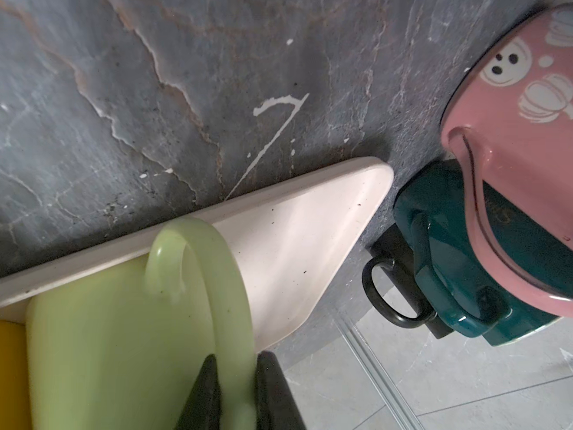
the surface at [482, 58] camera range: 17.4 cm.
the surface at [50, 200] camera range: 8.5 cm.
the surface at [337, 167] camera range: 15.5 cm.
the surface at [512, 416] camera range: 58.5 cm.
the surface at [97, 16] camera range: 6.1 cm.
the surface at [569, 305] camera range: 14.3 cm.
